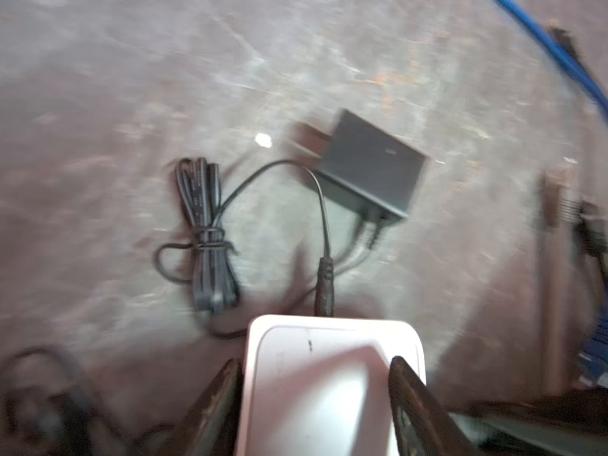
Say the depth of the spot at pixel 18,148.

11.8 centimetres.

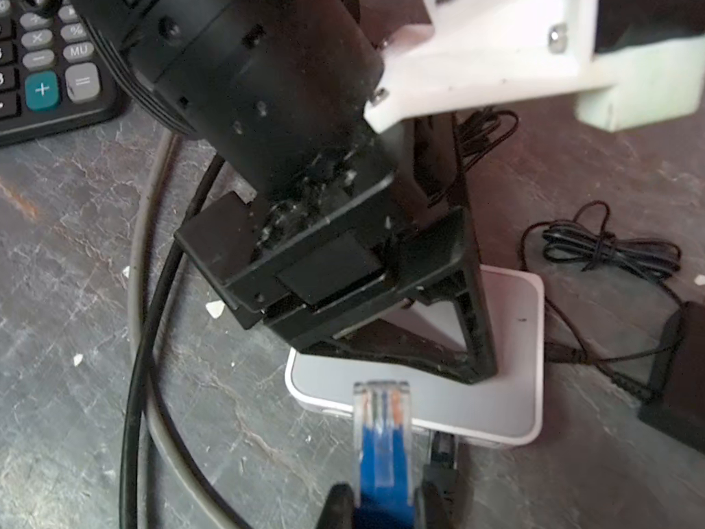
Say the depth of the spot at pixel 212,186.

25.4 centimetres.

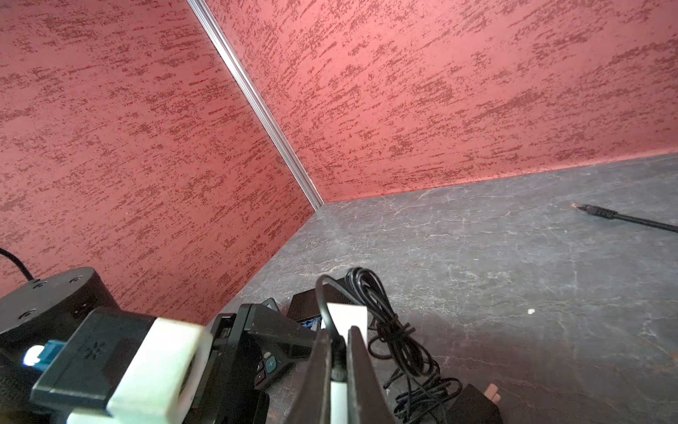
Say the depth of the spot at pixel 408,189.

67.5 centimetres.

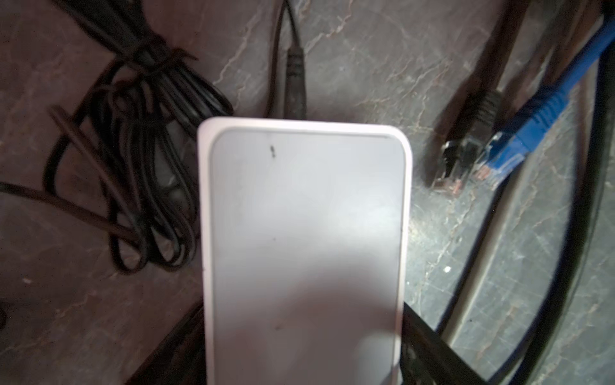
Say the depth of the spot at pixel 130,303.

9.6 centimetres.

